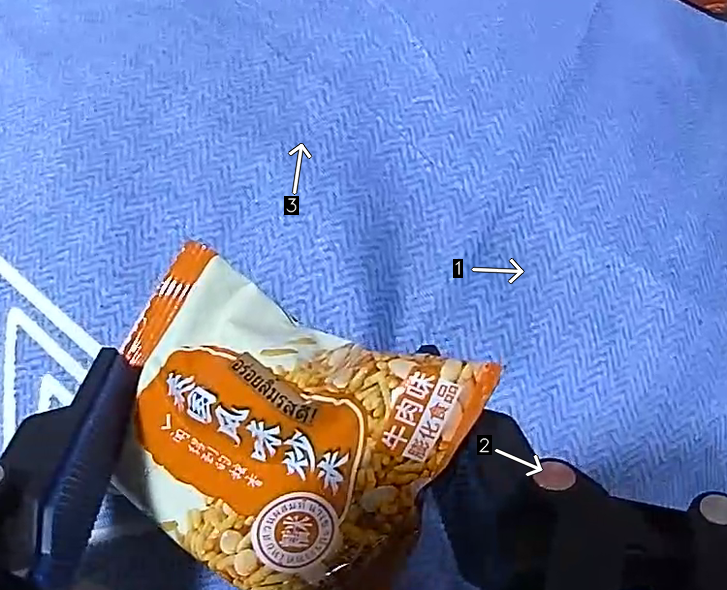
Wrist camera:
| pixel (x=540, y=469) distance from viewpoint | 8.6 centimetres |
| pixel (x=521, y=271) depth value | 14.1 centimetres |
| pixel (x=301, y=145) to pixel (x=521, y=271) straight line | 6.3 centimetres |
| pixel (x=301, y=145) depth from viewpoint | 14.6 centimetres |
